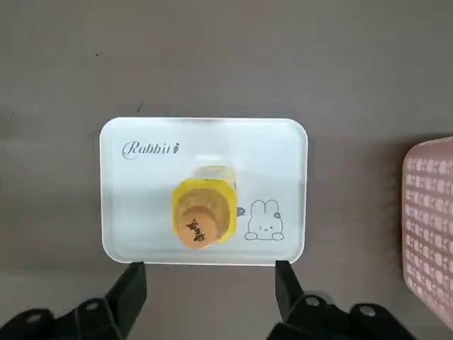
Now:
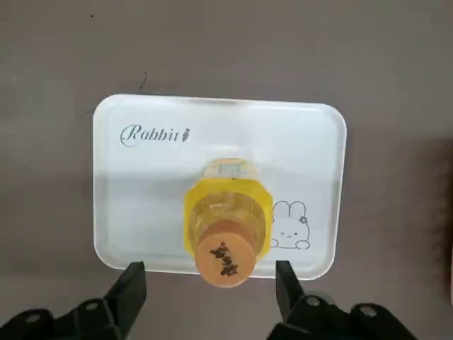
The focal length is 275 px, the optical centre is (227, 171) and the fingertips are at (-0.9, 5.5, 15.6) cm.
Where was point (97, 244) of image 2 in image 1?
[104, 242]
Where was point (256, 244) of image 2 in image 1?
[221, 224]
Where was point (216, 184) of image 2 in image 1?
[193, 183]
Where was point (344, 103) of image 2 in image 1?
[306, 117]
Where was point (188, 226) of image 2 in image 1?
[174, 216]
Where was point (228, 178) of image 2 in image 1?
[203, 179]
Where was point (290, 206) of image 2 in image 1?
[265, 204]
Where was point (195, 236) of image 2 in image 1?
[178, 221]
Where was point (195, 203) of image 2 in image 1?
[178, 199]
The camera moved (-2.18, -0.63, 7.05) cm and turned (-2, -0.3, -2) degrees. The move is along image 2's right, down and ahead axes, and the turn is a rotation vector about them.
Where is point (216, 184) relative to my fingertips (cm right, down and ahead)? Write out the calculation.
Match in image 1: (193, 183)
Lens distortion: small
Without the rotation = (193, 183) rotated by (2, 0.3, 2) degrees = (194, 172)
Shift in x = 194 - 216 = -22 px
Pixels from centre = 194 - 227 = -33 px
Depth = (focal length * move right - pixels from centre * move ahead) / shift = (275 * (-2.18) - (-33) * 7.05) / (-22) = (-599.5 - (-232.65)) / (-22) = -366.85 / (-22) = 16.7 cm
Right of the camera = (x - centre x) * depth / focal length = (216 - 227) * 16.7 / 275 = -0.7 cm
Down from the camera = (y - centre y) * depth / focal length = (184 - 171) * 16.7 / 275 = 0.8 cm
Offset = (right, down, depth) - fingertips = (-0.7, 0.8, 16.7) - (-0.9, 5.5, 15.6) = (0.2, -4.7, 1.1) cm
Is that point where the fingertips would close? no
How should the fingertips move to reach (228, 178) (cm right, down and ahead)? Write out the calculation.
Match in image 1: (203, 179)
Lens distortion: small
Without the rotation = (203, 179) rotated by (2, 0.3, 2) degrees = (204, 169)
Shift in x = 204 - 228 = -24 px
Pixels from centre = 204 - 227 = -23 px
Depth = (focal length * move right - pixels from centre * move ahead) / shift = (275 * (-2.18) - (-23) * 7.05) / (-24) = (-599.5 - (-162.15)) / (-24) = -437.35 / (-24) = 18.2 cm
Right of the camera = (x - centre x) * depth / focal length = (228 - 227) * 18.2 / 275 = 0.1 cm
Down from the camera = (y - centre y) * depth / focal length = (178 - 171) * 18.2 / 275 = 0.5 cm
Offset = (right, down, depth) - fingertips = (0.1, 0.5, 18.2) - (-0.9, 5.5, 15.6) = (1.0, -5.0, 2.6) cm
Is that point where the fingertips would close? no
